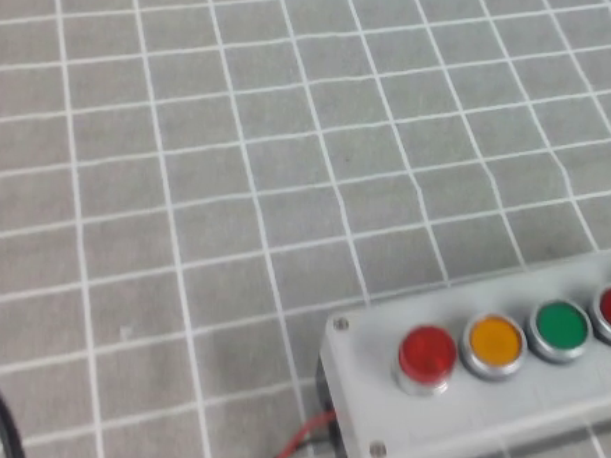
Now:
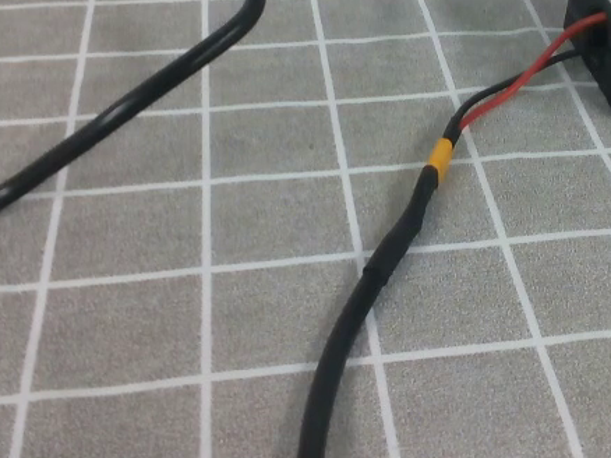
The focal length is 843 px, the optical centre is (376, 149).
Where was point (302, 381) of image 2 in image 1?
out of view
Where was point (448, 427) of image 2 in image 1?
out of view
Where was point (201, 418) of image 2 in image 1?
out of view
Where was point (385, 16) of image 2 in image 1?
[158, 378]
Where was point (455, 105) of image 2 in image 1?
out of view
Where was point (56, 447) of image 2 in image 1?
out of view
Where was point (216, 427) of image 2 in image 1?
out of view
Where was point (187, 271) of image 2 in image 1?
out of view
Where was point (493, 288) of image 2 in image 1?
out of view
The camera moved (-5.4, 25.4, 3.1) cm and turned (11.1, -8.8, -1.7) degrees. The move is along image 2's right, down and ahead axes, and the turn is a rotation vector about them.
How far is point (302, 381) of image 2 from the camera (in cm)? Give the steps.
In image 1: out of view, so can't triangulate
Estimated depth ≈ 24.2 cm
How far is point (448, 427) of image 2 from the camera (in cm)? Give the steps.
In image 1: out of view, so can't triangulate
Estimated depth ≈ 23.3 cm
